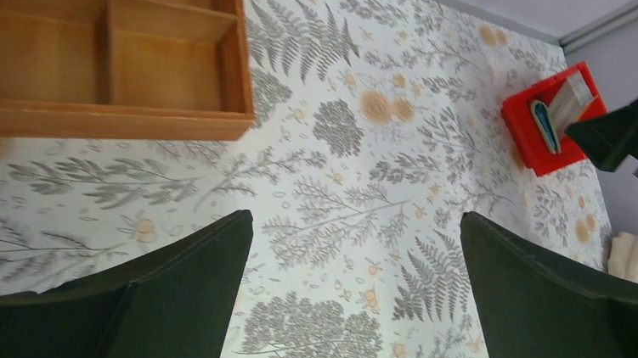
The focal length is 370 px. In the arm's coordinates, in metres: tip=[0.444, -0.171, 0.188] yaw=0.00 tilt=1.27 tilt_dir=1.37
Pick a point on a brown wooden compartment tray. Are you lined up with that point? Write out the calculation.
Brown wooden compartment tray: pixel (149, 52)
Where the gripper would land if it went straight down: (233, 255)
Gap right in the picture: about -0.087 m
Gap up in the picture: about 0.150 m
Picture right, in the arm's axes = (cos(yaw), sin(yaw)) = (cos(0.00), sin(0.00)) = (1.000, 0.000)
Picture up, in the arm's axes = (-sin(yaw), cos(yaw)) = (0.000, 1.000)
Move = gap right * picture right + gap up * picture up = -0.087 * (1.000, 0.000) + 0.150 * (0.000, 1.000) = (-0.087, 0.150) m
New position = tip + move = (0.444, -0.171) + (-0.087, 0.150) = (0.357, -0.021) m
Distance to move = sqrt((-0.087)^2 + 0.150^2) = 0.173 m
Lined up (within 0.02 m)? 0.173 >= 0.02, so no
